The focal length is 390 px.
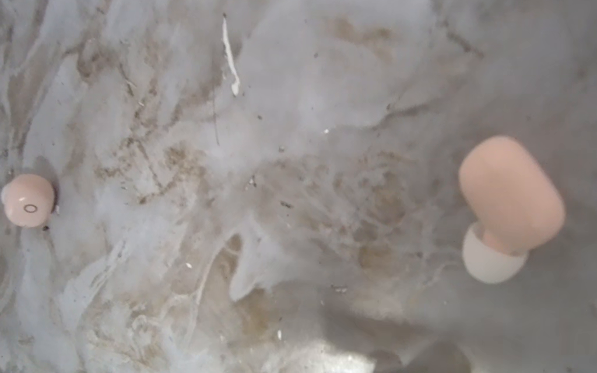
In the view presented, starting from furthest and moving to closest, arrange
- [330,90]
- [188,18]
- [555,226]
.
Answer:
[188,18]
[330,90]
[555,226]

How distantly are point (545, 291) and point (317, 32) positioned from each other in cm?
7.8

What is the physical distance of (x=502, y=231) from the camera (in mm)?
70

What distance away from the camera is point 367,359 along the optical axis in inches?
4.05

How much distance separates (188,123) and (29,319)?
153 millimetres

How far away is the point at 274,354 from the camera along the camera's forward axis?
122mm

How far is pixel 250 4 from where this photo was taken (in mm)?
111

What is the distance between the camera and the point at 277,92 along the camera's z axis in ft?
0.359

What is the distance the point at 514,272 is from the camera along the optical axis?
0.249 ft

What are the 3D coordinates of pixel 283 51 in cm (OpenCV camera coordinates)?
(-0.3, -3.2, 10.7)

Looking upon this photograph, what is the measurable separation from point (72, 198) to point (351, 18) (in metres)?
0.135

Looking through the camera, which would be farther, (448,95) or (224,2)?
(224,2)

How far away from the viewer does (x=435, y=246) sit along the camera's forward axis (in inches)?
3.51

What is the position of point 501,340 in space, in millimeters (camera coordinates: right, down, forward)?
(47, 33, 82)

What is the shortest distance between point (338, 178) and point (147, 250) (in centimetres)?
8.5

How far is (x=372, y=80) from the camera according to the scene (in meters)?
0.094

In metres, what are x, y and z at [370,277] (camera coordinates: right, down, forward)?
(0.019, 0.023, 0.100)

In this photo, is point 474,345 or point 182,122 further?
point 182,122

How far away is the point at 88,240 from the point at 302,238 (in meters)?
0.104

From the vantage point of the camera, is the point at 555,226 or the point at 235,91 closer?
the point at 555,226

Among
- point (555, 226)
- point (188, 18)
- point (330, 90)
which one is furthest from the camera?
point (188, 18)

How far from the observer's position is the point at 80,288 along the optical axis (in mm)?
179
